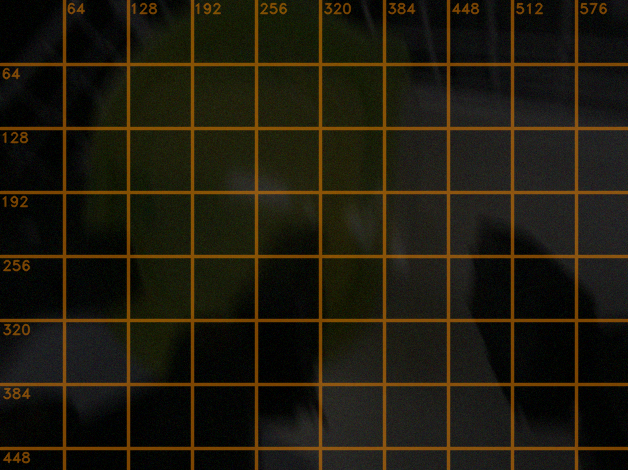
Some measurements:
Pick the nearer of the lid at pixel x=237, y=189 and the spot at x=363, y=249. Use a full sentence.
Depth-wise, of the lid at pixel x=237, y=189 and the spot at x=363, y=249, the nearer is the spot at x=363, y=249.
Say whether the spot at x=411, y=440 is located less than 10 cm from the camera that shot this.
no
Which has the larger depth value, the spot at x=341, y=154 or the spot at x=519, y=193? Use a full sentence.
Looking at the spot at x=341, y=154 and the spot at x=519, y=193, the one further back is the spot at x=519, y=193.
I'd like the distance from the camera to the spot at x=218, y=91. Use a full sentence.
The estimated depth of the spot at x=218, y=91 from the camera is 13.3 cm.
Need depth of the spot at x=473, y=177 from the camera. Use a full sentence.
From the look of it, the spot at x=473, y=177 is 17.0 cm from the camera.
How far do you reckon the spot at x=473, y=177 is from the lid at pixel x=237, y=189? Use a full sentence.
The estimated distance from the lid at pixel x=237, y=189 to the spot at x=473, y=177 is 9.2 cm.
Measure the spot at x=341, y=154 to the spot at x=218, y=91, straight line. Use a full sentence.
From the spot at x=341, y=154 to the spot at x=218, y=91 it is 4.1 cm.
